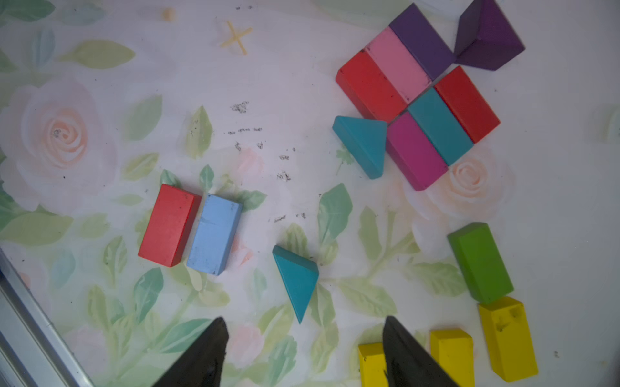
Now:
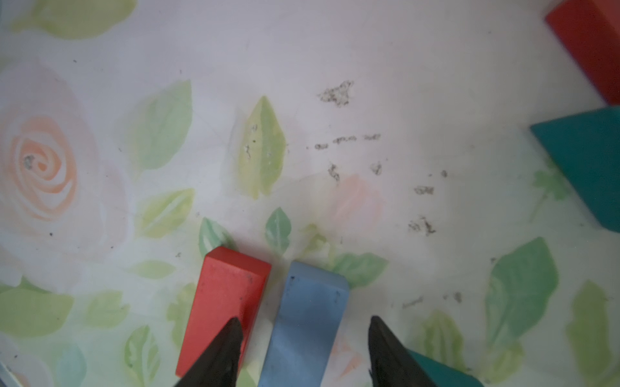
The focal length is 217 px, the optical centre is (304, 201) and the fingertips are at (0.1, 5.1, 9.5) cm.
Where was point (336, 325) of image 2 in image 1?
[232, 224]
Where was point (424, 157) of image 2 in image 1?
[284, 141]
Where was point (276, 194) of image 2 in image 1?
[206, 157]
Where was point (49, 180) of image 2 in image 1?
[68, 144]
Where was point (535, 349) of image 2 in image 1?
[344, 244]
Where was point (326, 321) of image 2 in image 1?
[226, 220]
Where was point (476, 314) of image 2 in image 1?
[313, 225]
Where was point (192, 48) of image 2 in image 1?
[165, 79]
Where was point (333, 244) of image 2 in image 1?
[236, 185]
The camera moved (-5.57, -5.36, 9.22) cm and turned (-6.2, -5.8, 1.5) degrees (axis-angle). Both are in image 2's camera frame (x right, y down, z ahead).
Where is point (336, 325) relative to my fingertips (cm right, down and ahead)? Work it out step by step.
Match in image 1: (232, 224)
Lens distortion: small
Without the rotation = (232, 224) rotated by (6.2, 5.8, -1.5) degrees = (256, 202)
Parallax in y = 202 − 325 = -123 px
Pixels from centre = 202 − 201 = 1 px
Depth = (focal length × move down − pixels from centre × move ahead) ÷ parallax = (217 × (-5.36) − 1 × 9.22) ÷ (-123) = (-1163.12 − 9.22) ÷ (-123) = -1172.34 ÷ (-123) = 9.5 cm
Right of the camera ≈ 1.4 cm
Down from the camera ≈ 5.1 cm
Offset = (right, down, depth) − fingertips = (1.4, 5.1, 9.5) − (0.1, 5.1, 9.5) = (1.3, 0.0, 0.0) cm
Between the fingers? yes
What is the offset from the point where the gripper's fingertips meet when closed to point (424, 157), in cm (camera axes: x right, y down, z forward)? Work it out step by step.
Match in image 1: (284, 141)
Lens distortion: small
Without the rotation = (284, 141) rotated by (6.2, 5.8, -1.5) degrees = (304, 115)
Parallax in x = 304 − 424 = -120 px
Pixels from centre = 304 − 304 = 0 px
Depth = (focal length × move right − pixels from centre × move ahead) ÷ parallax = (217 × (-5.57) − 0 × 9.22) ÷ (-120) = (-1208.69 − 0) ÷ (-120) = -1208.69 ÷ (-120) = 10.1 cm
Right of the camera = (x − centre x) × depth ÷ focal length = (424 − 304) × 10.1 ÷ 217 = 5.6 cm
Down from the camera = (y − centre y) × depth ÷ focal length = (157 − 201) × 10.1 ÷ 217 = -2.0 cm
Offset = (right, down, depth) − fingertips = (5.6, -2.0, 10.1) − (0.1, 5.1, 9.5) = (5.5, -7.1, 0.6) cm
Between the fingers? no
